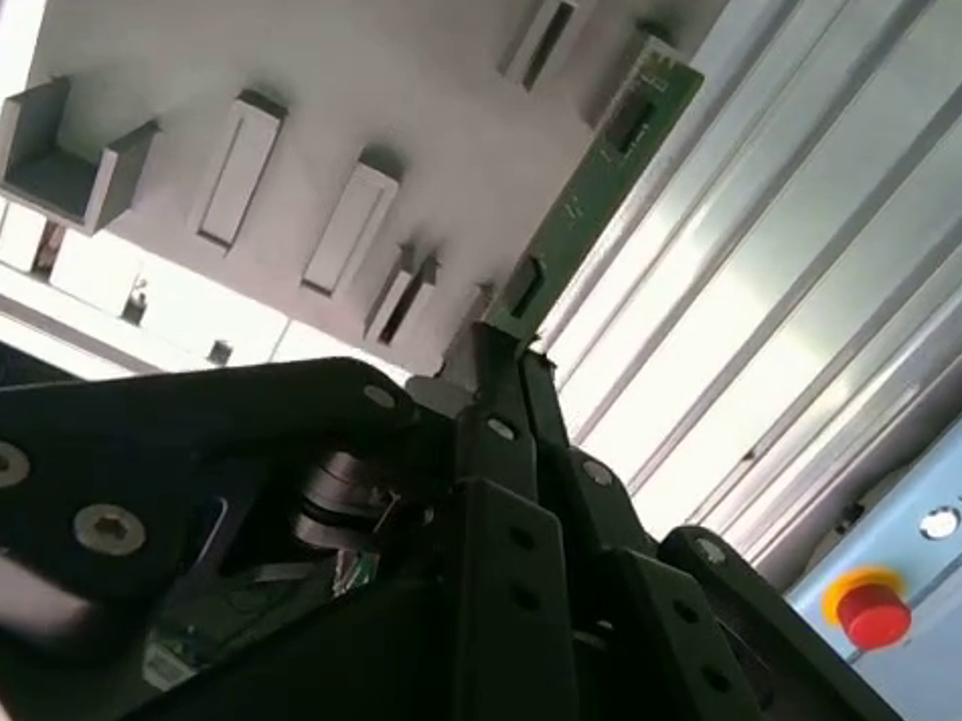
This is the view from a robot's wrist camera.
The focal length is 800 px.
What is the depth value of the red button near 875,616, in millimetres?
The depth of the red button near 875,616 is 359 millimetres.
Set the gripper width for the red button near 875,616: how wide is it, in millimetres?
Side to side, the width of the red button near 875,616 is about 28 millimetres.
